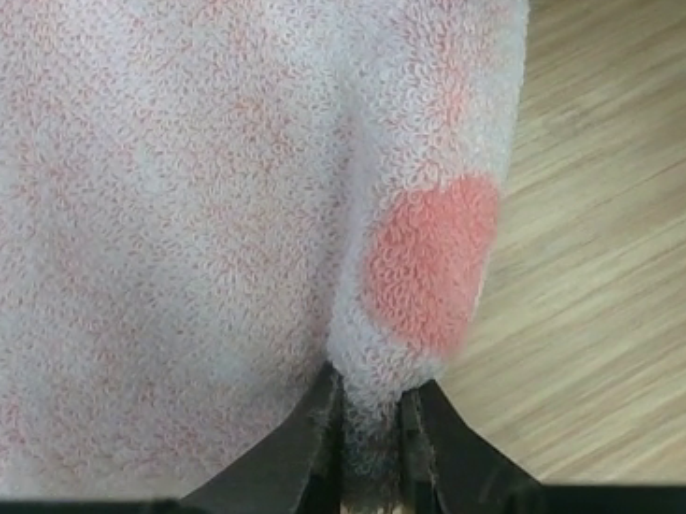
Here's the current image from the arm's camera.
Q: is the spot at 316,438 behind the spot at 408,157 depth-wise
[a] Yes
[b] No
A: [b] No
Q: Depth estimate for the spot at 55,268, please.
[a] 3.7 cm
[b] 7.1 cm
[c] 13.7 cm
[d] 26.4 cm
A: [c] 13.7 cm
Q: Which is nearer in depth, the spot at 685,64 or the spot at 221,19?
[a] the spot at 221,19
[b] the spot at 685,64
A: [a] the spot at 221,19
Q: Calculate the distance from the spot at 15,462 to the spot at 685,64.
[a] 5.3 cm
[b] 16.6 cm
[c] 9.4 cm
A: [b] 16.6 cm
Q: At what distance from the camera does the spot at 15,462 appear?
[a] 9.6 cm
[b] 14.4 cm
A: [b] 14.4 cm
